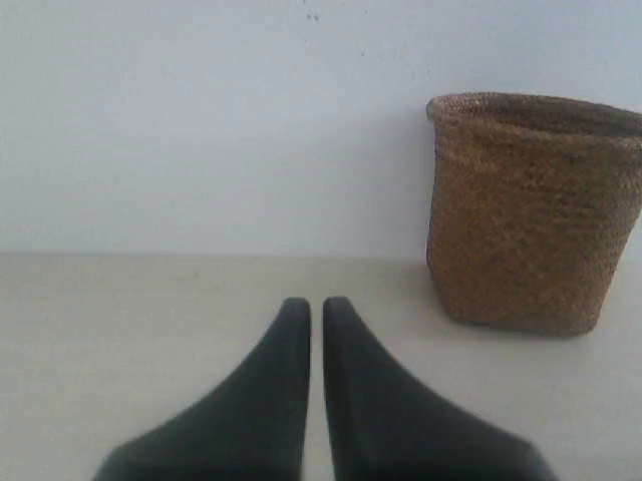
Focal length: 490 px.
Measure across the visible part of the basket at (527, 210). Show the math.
Actual size ≈ 29.6 cm
Edge pixels: (534, 95), (534, 333)
Size in pixels = 333 - 95 = 238 px
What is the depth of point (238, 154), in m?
0.66
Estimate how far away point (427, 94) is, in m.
0.64
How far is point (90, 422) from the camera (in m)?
0.40
